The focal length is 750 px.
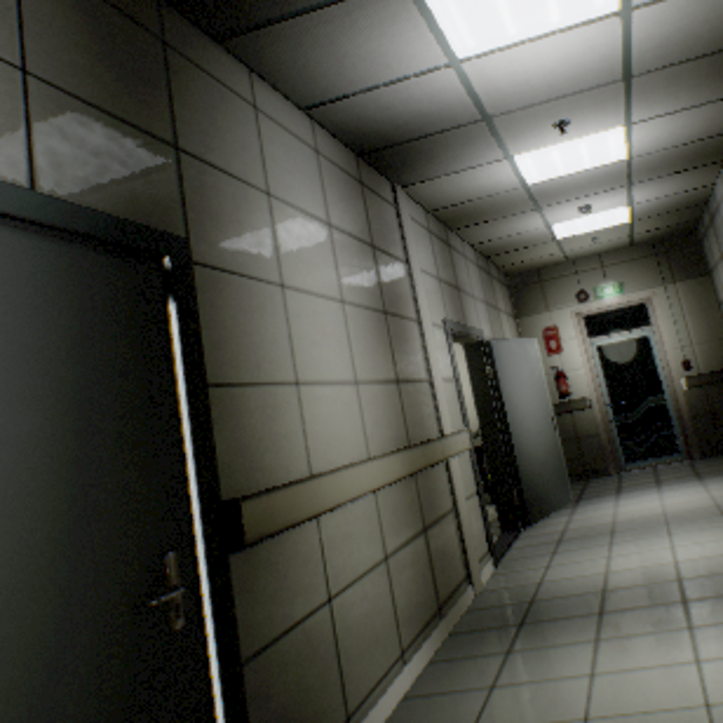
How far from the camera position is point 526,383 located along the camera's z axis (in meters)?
9.07

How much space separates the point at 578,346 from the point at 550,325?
1.79 ft

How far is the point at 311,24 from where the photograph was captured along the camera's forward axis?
11.5 feet

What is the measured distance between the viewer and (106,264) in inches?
99.3

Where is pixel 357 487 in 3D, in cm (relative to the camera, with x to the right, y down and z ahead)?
(0, 62, 409)

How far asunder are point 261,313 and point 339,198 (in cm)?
161

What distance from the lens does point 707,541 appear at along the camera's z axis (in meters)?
5.97

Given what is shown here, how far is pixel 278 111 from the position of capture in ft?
13.6

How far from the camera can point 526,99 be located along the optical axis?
4843mm

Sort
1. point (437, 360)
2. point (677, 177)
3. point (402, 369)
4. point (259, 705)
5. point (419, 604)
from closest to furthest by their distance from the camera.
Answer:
point (259, 705), point (419, 604), point (402, 369), point (437, 360), point (677, 177)

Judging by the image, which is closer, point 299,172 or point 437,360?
point 299,172

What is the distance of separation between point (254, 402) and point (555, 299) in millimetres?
9184

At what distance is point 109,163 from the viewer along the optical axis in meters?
2.63

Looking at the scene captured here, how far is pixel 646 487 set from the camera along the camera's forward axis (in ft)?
31.0

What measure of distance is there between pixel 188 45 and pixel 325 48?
76 cm

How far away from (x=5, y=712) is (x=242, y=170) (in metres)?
2.39

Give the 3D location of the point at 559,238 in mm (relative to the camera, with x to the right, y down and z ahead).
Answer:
(2654, -1661, 9683)

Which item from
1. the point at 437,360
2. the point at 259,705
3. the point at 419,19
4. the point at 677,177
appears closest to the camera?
the point at 259,705

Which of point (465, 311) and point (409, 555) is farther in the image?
point (465, 311)

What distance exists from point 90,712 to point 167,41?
2455 mm

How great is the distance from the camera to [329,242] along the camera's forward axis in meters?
4.54

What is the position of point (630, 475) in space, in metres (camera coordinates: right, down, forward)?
(3.89, 1.58, 10.92)

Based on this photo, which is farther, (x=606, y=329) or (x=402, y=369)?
(x=606, y=329)
